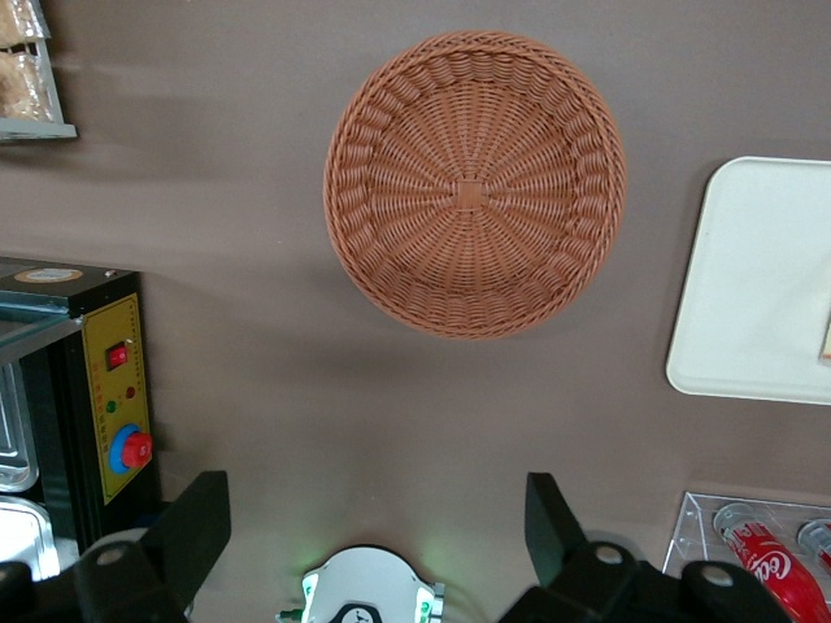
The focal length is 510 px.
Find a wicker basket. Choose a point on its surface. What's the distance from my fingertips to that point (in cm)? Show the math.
Where the fingertips would meet: at (381, 479), depth: about 16.3 cm
Wicker basket: at (474, 191), depth: about 52.7 cm
Forward = object depth - fingertip depth = 52.7 - 16.3 = 36.4 cm
Right of the fingertips: about 7.0 cm
Down from the fingertips: about -18.5 cm
Distance = sqrt(forward^2 + right^2 + down^2) = sqrt(36.4^2 + 7.0^2 + (-18.5)^2) = 41.4 cm
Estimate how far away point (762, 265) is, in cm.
54.2
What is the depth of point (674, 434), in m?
0.61
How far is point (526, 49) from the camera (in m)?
0.45
